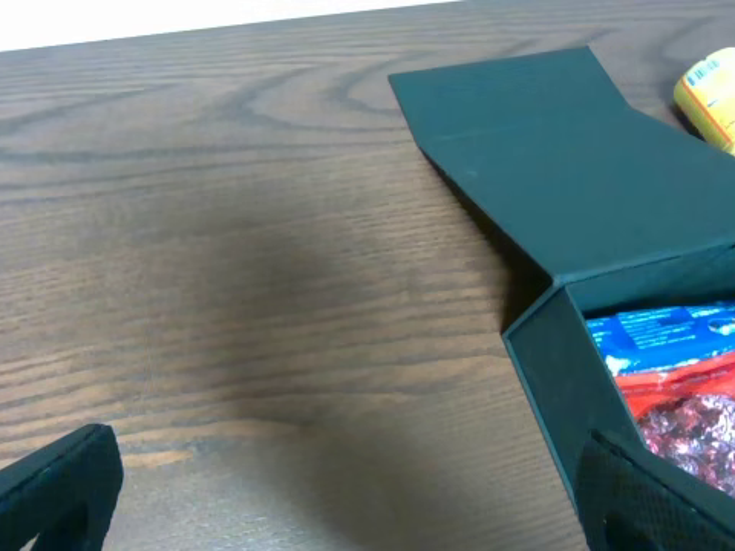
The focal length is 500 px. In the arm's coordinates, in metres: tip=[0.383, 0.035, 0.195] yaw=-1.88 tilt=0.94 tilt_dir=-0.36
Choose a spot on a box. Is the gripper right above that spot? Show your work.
Box: at (654, 224)
Going straight down, the gripper lands at: (311, 505)
Gap right in the picture ~ 0.194 m
Gap up in the picture ~ 0.150 m
Picture right, in the arm's axes = (cos(yaw), sin(yaw)) = (cos(-1.88), sin(-1.88)) = (-0.304, -0.953)
Picture up, in the arm's axes = (-sin(yaw), cos(yaw)) = (0.953, -0.304)
Move = gap right * picture right + gap up * picture up = 0.194 * (-0.304, -0.953) + 0.150 * (0.953, -0.304) = (0.084, -0.230) m
New position = tip + move = (0.383, 0.035) + (0.084, -0.230) = (0.467, -0.195) m
Length of the move = sqrt(0.084**2 + (-0.230)**2) = 0.245 m
Lined up (within 0.02 m)? 0.245 >= 0.02, so no
